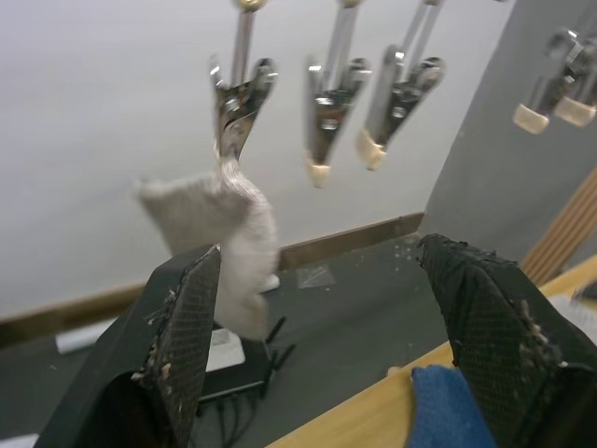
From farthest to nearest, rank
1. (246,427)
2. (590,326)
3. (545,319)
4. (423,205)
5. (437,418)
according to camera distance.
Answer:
(423,205) > (246,427) > (590,326) > (437,418) > (545,319)

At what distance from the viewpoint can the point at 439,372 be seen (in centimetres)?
26.5

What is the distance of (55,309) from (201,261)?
3.184 feet

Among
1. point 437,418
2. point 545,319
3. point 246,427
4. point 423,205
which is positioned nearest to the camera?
point 545,319

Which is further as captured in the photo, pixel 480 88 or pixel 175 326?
pixel 480 88

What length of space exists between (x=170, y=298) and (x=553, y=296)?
405 mm

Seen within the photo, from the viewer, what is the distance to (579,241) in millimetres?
503

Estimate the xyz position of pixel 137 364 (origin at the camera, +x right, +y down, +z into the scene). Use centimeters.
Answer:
(-2.5, 2.3, 5.8)

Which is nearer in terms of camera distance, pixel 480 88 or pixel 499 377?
pixel 499 377

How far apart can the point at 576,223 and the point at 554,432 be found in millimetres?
557

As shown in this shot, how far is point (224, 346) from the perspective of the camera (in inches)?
36.03

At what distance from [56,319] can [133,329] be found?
1.013 meters

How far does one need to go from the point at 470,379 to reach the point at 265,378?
2.853ft

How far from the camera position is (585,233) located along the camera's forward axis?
494mm

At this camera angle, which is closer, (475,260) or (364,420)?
(475,260)

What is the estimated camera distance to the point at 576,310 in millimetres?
339

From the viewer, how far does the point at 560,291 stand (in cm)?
36.3

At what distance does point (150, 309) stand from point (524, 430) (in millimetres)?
69

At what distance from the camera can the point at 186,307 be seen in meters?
0.070

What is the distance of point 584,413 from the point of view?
5.6cm

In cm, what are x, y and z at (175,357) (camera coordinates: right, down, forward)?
(-2.1, 2.4, 6.5)

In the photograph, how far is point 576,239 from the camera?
1.660 feet

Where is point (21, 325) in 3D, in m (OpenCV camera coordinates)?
(-0.636, 0.244, 0.846)
